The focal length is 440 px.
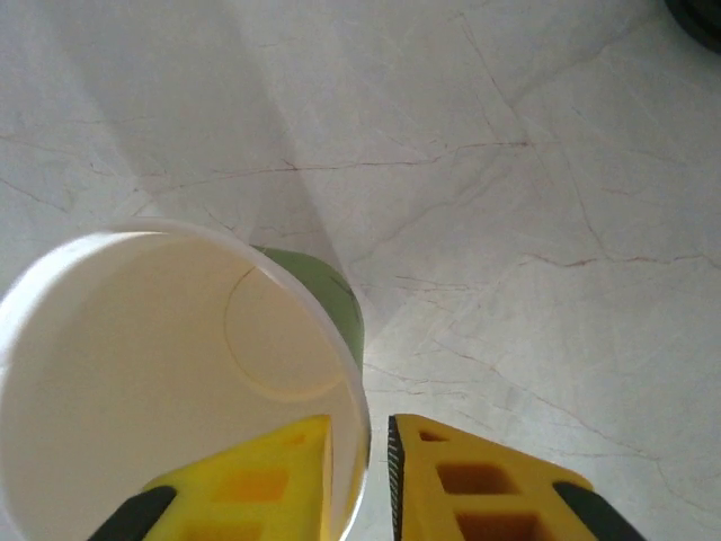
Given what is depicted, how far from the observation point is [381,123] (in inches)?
7.33

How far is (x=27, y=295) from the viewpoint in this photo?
0.315 feet

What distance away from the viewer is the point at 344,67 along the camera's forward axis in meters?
0.19

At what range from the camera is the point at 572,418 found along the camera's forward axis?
187 millimetres

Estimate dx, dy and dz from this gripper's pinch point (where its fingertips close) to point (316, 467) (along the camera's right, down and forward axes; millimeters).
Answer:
(-8, -5, -24)

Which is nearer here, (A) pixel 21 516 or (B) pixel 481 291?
(A) pixel 21 516

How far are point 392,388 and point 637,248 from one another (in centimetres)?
11.6

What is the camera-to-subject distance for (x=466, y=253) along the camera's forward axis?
187mm

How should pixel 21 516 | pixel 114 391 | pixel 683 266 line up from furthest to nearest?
pixel 683 266 → pixel 114 391 → pixel 21 516

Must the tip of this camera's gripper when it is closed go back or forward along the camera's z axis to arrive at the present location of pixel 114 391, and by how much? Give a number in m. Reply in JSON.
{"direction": "forward", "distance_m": 0.033}

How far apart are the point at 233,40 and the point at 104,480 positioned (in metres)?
0.17

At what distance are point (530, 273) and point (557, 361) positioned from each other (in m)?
0.04

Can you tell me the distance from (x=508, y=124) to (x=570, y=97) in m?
0.03

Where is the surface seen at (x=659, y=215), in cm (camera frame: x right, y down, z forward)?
(12.1, -2.2, 17.5)

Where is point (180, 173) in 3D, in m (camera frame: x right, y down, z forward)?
(-0.079, -0.045, 0.200)

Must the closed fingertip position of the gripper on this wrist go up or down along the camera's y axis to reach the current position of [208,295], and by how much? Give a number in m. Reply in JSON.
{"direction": "up", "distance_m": 0.026}

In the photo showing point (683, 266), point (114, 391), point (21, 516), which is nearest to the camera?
point (21, 516)

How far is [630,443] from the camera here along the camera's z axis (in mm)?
185

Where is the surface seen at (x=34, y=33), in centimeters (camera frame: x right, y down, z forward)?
(-14.8, -11.0, 20.3)

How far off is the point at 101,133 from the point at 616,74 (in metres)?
0.22

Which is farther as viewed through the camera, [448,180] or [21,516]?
[448,180]

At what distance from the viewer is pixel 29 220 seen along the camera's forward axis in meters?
0.21

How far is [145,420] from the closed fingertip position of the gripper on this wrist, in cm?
7.7

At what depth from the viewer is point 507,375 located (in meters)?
0.19

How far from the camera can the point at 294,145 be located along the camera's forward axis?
0.630ft

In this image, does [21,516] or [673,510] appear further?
[673,510]

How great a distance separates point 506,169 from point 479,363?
0.270 ft
